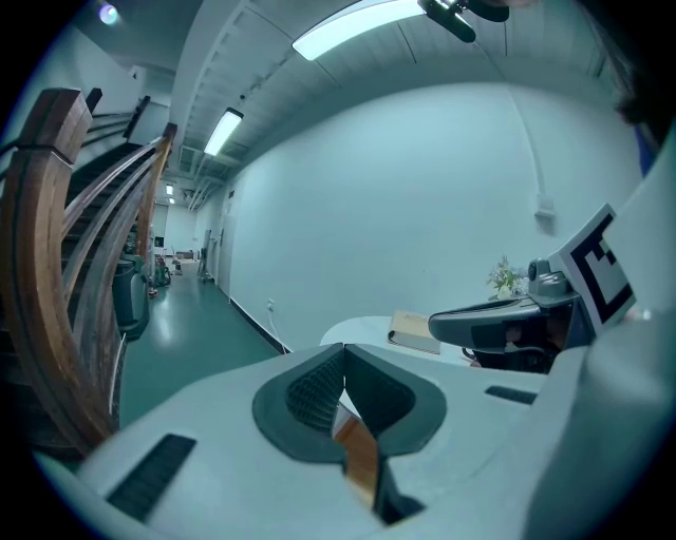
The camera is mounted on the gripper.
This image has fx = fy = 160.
Q: What's the range from the camera to the spot at <336, 270>, in m?
A: ~0.99 m
Q: please estimate depth for the spot at <313, 248>
Report lengths in m.
A: ~1.11 m
Q: Which object has the greater depth, the spot at <222, 169> or the spot at <277, 140>?
A: the spot at <222, 169>
